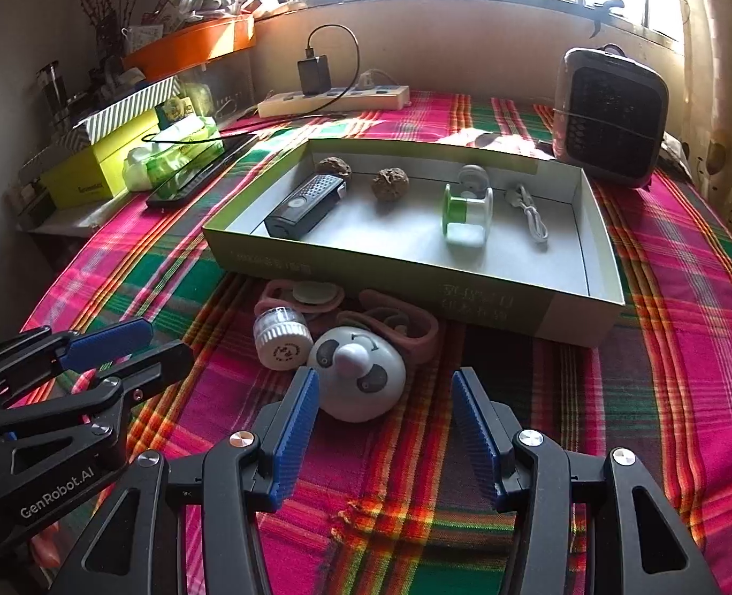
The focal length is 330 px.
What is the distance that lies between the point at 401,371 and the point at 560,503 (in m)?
0.09

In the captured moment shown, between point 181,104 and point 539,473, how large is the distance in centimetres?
72.7

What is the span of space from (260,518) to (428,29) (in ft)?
2.23

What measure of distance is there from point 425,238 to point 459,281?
7.6 cm

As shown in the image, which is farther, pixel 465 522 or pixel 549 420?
pixel 549 420

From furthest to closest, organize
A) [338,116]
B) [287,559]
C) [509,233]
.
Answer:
[338,116]
[509,233]
[287,559]

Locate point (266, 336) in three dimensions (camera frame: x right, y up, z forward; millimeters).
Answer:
(-44, -17, 141)

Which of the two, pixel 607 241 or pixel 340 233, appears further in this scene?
pixel 340 233

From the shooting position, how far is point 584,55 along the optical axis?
0.19m

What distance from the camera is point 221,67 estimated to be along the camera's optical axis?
48.0 centimetres

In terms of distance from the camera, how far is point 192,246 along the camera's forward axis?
9.57 inches

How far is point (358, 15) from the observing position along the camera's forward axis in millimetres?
454

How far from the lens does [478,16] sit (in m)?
0.39

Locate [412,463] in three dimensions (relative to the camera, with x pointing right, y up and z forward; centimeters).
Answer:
(1.8, -6.8, 12.2)

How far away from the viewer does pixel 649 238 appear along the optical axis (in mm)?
196

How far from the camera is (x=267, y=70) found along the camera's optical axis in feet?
1.87

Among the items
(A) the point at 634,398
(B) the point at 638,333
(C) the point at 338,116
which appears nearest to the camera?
(A) the point at 634,398

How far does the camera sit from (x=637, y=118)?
0.19m

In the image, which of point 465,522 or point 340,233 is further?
point 340,233

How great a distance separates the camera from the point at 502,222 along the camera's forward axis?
21.6cm

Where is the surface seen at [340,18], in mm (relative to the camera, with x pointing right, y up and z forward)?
(-57, 535, 466)

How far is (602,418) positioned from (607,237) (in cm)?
9.9

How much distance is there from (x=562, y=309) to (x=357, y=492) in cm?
11.9
